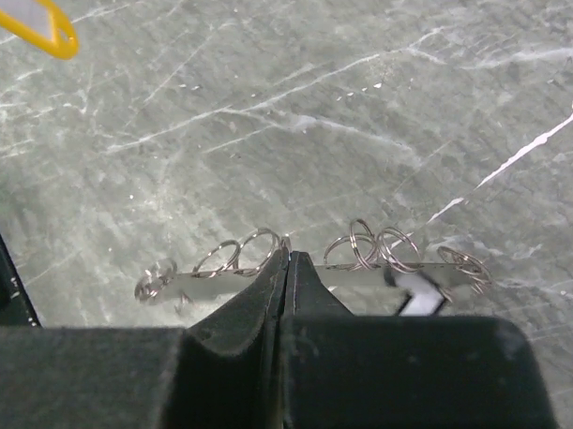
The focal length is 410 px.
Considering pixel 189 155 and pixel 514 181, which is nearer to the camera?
pixel 514 181

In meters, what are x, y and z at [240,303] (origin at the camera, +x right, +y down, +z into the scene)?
(-0.011, 0.020, 0.095)

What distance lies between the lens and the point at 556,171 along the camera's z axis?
25.4 cm

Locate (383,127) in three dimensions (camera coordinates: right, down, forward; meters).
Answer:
(0.069, -0.062, 0.287)

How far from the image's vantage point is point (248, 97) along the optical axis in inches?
12.50

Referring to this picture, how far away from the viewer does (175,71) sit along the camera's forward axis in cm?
33.8

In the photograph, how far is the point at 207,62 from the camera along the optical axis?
13.06 inches

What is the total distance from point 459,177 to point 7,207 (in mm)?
368

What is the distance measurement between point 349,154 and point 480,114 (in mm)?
94

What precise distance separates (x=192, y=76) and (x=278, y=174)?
11.3 cm

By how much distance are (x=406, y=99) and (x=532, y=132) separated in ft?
0.284

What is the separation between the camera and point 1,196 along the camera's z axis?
1.190 feet

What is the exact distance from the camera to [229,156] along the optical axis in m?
0.314

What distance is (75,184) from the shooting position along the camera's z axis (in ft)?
1.131

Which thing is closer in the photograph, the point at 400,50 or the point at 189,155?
the point at 400,50

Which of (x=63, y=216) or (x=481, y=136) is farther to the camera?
(x=63, y=216)

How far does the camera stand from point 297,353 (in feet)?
0.106

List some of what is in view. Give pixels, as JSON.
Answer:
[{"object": "keyring", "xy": [213, 283]}, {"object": "yellow-rimmed tag", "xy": [16, 15]}]
